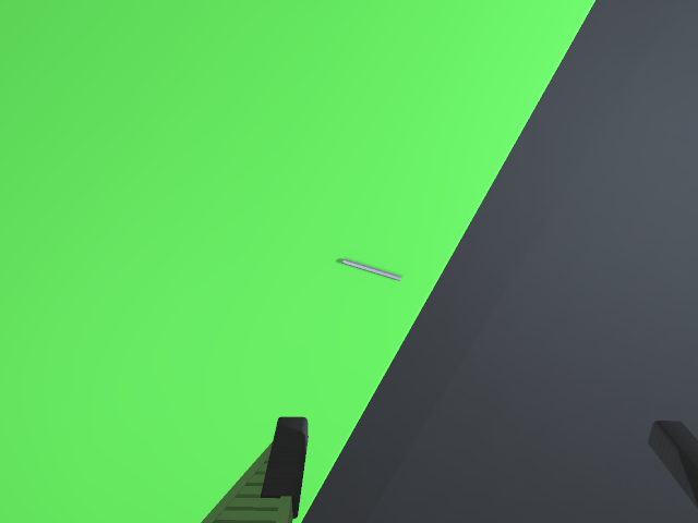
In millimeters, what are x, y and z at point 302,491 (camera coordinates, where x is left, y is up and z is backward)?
(39, -193, -420)

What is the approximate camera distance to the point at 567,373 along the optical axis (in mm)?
1078

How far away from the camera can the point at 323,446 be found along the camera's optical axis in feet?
1.345

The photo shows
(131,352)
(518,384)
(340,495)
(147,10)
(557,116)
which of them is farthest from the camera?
(340,495)

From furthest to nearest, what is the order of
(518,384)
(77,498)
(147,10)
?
(518,384) > (77,498) > (147,10)

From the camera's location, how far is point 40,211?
37.7 centimetres

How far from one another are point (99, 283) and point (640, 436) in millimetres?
1158

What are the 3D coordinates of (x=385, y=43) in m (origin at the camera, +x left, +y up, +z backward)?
(-0.025, 0.148, -0.340)

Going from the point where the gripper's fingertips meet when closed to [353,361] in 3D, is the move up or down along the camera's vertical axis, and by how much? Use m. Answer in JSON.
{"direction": "down", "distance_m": 0.033}

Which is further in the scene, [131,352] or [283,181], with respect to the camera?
[131,352]

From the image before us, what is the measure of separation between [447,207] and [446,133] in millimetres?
52

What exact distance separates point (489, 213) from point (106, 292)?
78.9cm

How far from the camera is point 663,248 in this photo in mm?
1011

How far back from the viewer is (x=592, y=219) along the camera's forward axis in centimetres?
100.5

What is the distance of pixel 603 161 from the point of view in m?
0.979

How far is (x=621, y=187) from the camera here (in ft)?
3.244

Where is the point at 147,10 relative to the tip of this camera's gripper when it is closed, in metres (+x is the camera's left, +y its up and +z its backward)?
(0.171, 0.216, -0.209)

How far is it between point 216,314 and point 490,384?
0.844 meters

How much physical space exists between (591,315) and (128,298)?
3.113ft

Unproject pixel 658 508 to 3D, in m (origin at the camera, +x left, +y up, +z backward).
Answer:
(-0.702, -0.561, -1.141)

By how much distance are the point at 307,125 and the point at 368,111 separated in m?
0.044

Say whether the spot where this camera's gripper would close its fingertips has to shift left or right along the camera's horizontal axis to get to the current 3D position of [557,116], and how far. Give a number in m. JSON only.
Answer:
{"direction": "right", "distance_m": 0.367}

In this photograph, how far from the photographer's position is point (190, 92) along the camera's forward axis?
35.3cm

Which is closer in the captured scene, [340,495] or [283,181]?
[283,181]

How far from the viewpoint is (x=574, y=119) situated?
0.964 metres

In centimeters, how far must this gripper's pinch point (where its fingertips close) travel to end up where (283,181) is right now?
26.6

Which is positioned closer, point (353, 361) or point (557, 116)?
point (353, 361)
